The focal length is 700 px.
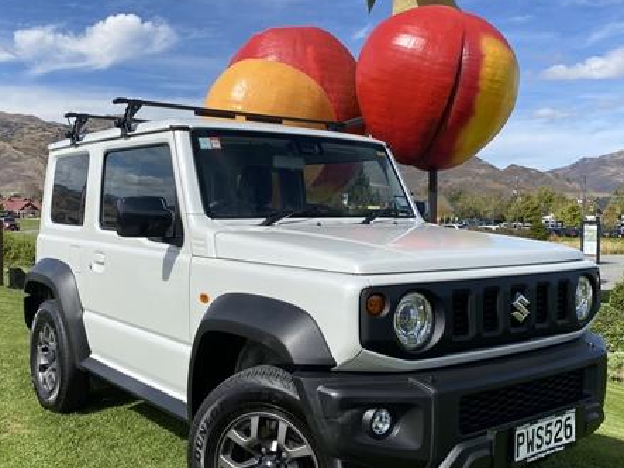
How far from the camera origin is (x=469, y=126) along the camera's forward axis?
9880mm

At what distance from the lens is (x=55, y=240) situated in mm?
5352

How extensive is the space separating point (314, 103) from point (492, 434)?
7.23 meters

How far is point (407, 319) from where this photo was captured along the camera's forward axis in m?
2.90

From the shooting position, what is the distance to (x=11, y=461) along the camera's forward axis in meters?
4.22

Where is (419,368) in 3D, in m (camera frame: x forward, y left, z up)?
(2.91, -0.45, -0.57)

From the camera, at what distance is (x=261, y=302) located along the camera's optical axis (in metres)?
3.19

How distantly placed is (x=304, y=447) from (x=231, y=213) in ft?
4.54

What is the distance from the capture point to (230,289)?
3.39m

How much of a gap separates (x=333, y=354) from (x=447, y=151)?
794 centimetres

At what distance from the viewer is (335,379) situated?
112 inches

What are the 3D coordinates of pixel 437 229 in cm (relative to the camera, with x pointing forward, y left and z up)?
(417, -75, 3)

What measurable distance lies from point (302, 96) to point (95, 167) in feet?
16.6

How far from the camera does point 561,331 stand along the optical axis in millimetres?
3469

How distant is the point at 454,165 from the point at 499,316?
325 inches

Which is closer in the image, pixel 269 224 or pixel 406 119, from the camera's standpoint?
pixel 269 224

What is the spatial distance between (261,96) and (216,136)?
5521 millimetres

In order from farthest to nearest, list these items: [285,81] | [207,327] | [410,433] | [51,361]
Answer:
1. [285,81]
2. [51,361]
3. [207,327]
4. [410,433]

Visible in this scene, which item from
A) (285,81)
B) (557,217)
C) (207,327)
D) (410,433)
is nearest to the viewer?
(410,433)

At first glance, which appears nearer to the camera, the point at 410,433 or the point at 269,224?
the point at 410,433

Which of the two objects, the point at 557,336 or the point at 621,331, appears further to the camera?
the point at 621,331

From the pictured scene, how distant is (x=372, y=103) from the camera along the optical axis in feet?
32.1

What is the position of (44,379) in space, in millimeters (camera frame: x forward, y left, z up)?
(5273, 2011, -1097)
